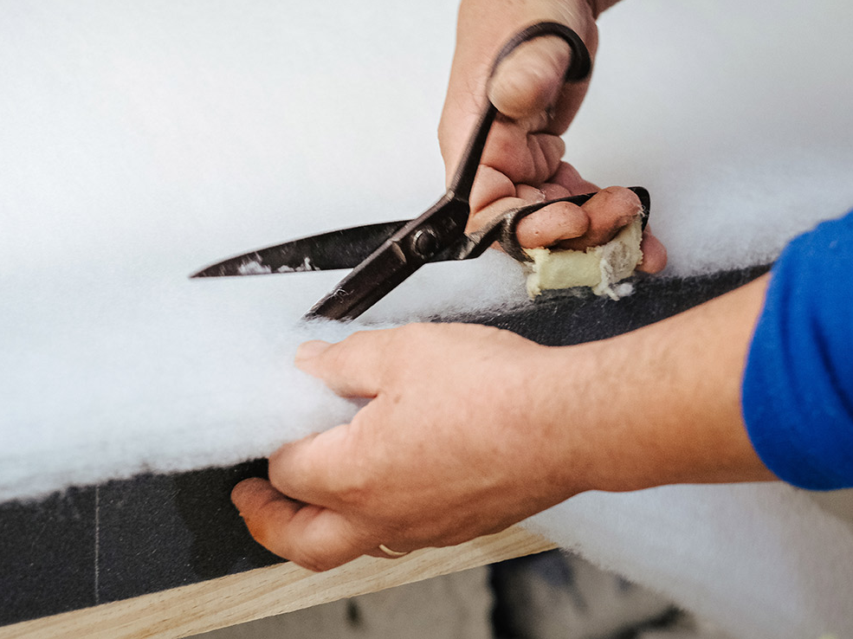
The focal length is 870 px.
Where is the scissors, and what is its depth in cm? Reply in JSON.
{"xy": [417, 233], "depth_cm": 39.7}
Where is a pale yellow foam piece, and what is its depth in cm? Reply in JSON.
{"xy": [586, 266], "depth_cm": 43.0}
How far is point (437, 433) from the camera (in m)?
0.326
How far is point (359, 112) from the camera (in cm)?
53.2
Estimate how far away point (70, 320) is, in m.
0.408
